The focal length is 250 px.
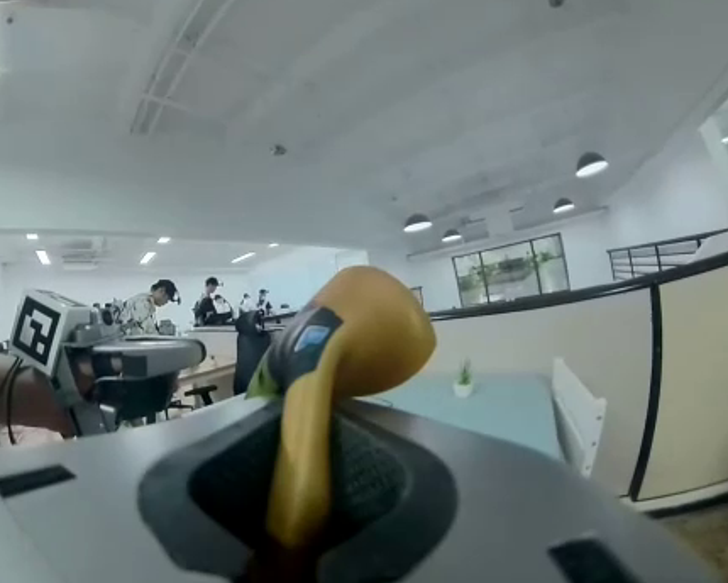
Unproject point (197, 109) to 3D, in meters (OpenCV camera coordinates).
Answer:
(-1.896, -2.177, 2.123)

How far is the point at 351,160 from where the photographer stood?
4.266 meters

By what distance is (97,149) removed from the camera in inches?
61.01

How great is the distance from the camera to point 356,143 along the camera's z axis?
3816mm

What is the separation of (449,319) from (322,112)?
327.0 centimetres

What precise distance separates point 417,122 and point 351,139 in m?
1.104

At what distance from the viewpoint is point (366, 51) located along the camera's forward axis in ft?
7.043

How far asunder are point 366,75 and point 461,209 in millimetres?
5361

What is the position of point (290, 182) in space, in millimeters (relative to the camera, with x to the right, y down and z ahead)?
(-1192, -1843, 3880)

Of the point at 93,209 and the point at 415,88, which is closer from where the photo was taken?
the point at 93,209

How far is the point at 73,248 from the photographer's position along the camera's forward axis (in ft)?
11.084

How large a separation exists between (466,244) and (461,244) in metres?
0.141

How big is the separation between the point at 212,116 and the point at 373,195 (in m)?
3.910

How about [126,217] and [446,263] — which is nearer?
[126,217]

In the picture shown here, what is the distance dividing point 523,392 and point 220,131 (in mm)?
3928

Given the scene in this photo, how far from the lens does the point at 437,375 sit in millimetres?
1149

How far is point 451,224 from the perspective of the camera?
743.2cm

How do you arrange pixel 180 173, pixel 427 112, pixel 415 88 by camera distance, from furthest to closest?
pixel 427 112
pixel 415 88
pixel 180 173

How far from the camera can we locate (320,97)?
267.7cm

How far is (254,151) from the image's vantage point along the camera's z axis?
10.736 ft

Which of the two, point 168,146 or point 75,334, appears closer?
point 75,334

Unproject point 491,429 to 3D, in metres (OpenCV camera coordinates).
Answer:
(0.365, 0.382, 0.662)

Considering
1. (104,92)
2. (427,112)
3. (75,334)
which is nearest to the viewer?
(75,334)
